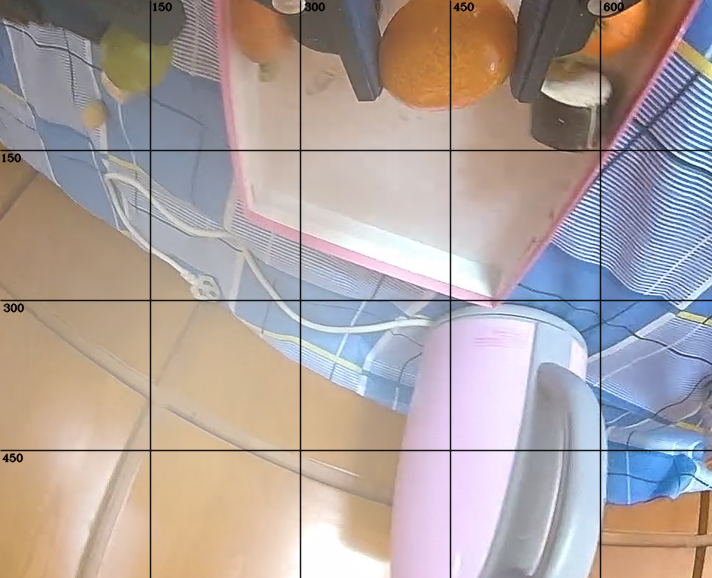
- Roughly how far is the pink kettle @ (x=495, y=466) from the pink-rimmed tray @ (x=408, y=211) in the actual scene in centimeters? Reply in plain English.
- It comes to 17.8 cm.
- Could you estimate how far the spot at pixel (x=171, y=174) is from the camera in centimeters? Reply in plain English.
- Its depth is about 36.0 cm.
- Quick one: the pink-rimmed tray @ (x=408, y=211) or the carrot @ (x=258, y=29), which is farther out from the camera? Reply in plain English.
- It's the pink-rimmed tray.
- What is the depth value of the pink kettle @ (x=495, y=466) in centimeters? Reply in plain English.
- It's about 26.9 cm away.
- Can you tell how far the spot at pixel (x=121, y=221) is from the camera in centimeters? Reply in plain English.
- Its depth is about 50.6 cm.
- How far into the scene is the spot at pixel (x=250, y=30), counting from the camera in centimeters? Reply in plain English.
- It's about 17.8 cm away.
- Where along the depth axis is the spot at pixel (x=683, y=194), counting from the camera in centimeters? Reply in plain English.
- It's roughly 18.7 cm from the lens.
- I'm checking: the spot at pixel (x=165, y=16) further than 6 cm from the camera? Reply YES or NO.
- YES
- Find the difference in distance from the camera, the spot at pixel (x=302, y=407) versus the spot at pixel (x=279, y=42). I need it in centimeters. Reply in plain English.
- Close to 31.7 cm.
